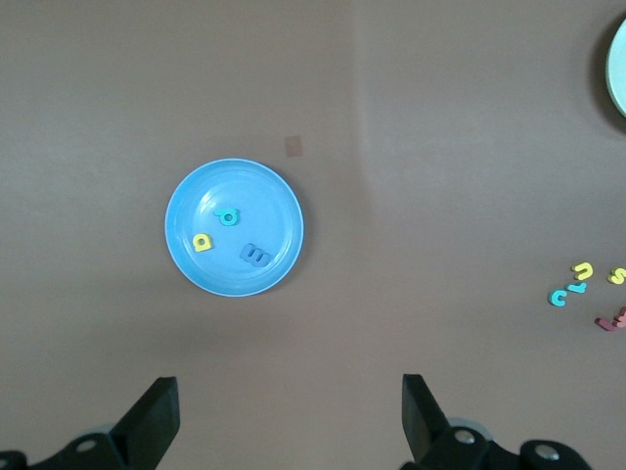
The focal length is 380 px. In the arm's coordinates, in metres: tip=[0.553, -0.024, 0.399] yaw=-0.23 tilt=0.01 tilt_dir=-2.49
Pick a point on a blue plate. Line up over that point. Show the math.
Blue plate: pixel (263, 190)
Going straight down, the gripper lands at: (311, 255)
Error right in the image ≈ -0.067 m
Error up in the image ≈ 0.097 m
Image right, in the arm's axes = (cos(yaw), sin(yaw)) = (cos(-0.23), sin(-0.23)) = (0.974, -0.228)
Image up, in the arm's axes = (-sin(yaw), cos(yaw)) = (0.228, 0.974)
Move = error right * image right + error up * image up = -0.067 * (0.974, -0.228) + 0.097 * (0.228, 0.974) = (-0.043, 0.110) m
Goal = tip + move = (0.553, -0.024) + (-0.043, 0.110) = (0.510, 0.086) m
Distance to move = sqrt((-0.043)^2 + 0.110^2) = 0.118 m
Already lined up (within 0.02 m)? 0.118 >= 0.02, so no
